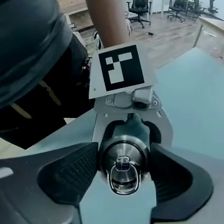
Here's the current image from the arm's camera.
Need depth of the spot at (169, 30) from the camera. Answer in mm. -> 2050 millimetres
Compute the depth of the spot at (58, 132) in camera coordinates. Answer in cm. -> 26.9 centimetres
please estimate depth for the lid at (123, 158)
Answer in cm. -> 9.2 centimetres
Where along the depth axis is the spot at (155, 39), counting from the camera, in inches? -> 73.1 inches
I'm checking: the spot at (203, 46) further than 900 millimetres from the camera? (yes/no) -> yes
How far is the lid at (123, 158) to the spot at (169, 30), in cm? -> 338.1 centimetres
